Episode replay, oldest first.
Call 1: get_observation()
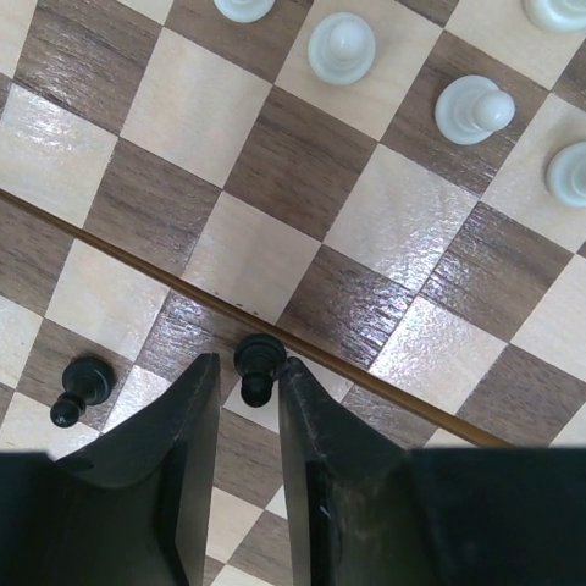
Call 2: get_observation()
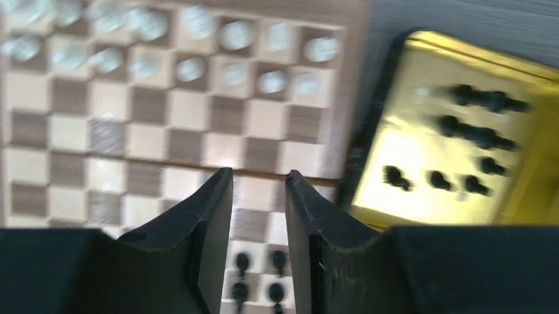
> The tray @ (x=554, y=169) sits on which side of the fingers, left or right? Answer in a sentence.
The lateral correction needed for the tray @ (x=554, y=169) is to the right.
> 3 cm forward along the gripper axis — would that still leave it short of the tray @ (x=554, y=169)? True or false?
true
